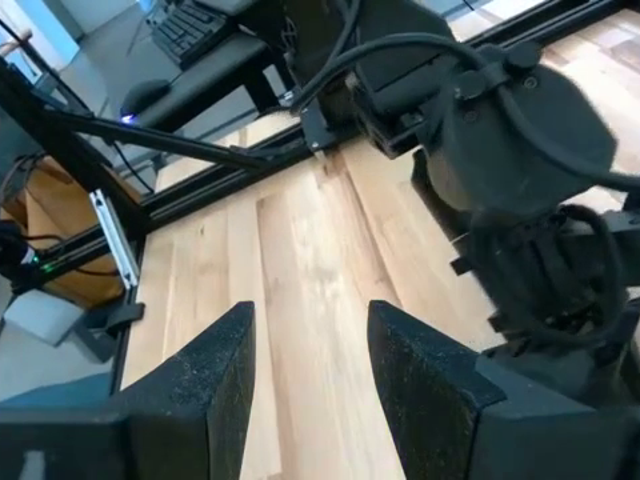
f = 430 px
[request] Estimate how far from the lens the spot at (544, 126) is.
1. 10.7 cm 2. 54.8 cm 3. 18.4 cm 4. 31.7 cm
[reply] 3.
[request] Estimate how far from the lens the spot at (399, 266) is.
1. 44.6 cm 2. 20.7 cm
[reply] 1.
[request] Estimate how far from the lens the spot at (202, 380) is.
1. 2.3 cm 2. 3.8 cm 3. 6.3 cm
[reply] 3.
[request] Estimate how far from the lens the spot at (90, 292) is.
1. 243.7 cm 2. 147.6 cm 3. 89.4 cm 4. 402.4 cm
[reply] 3.
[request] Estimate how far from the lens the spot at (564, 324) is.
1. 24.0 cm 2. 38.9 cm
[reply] 1.
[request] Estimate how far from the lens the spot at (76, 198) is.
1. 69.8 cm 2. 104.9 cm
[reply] 2.
